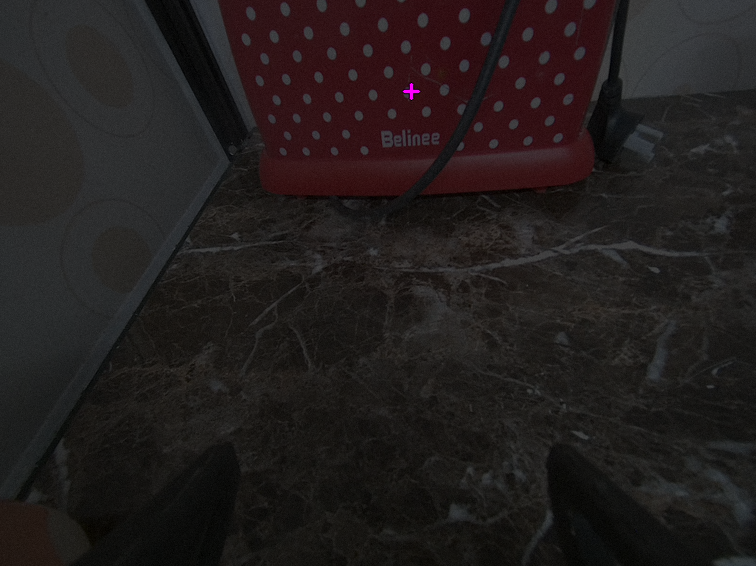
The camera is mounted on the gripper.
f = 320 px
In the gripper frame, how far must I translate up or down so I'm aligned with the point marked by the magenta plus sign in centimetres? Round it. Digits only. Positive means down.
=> -10
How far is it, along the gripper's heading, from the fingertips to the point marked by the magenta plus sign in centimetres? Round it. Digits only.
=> 18
